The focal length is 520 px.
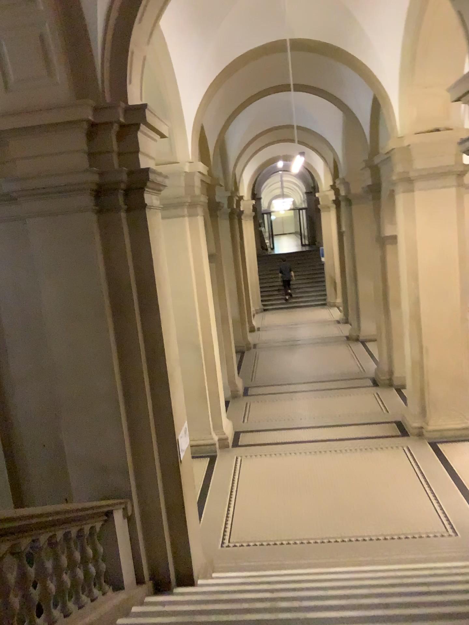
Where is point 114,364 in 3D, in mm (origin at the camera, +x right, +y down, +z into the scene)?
(-1019, 449, 4410)

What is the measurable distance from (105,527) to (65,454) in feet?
2.56

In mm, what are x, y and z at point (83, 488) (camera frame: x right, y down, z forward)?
(-1321, 1540, 4527)

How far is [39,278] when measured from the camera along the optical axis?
4.30m

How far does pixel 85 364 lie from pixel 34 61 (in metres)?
2.36

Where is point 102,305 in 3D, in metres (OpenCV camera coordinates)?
(-1.09, -0.04, 4.27)

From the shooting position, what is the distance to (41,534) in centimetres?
318

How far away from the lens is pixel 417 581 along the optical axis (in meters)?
4.14

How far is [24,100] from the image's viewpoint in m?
3.98

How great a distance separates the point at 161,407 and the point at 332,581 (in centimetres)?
206

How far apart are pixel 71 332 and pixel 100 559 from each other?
70.0 inches

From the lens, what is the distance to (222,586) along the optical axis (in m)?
4.48

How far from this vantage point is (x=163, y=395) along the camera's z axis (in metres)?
4.72

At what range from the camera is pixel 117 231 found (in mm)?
4387

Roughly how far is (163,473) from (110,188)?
255 centimetres

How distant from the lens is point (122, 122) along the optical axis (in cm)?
420

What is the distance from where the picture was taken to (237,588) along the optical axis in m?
4.39

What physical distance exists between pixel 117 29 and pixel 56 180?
128cm
